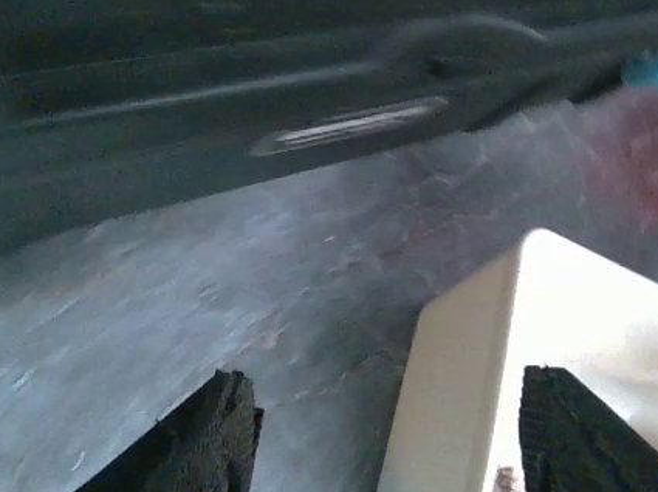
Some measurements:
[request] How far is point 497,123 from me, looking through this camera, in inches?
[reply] about 10.2 in
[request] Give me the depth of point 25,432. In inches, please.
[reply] about 7.0 in
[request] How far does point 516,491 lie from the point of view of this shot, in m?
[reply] about 0.209 m
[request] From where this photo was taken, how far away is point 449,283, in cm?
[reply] about 23.5 cm
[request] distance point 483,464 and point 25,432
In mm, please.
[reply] about 126 mm
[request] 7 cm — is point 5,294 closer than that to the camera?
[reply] nope
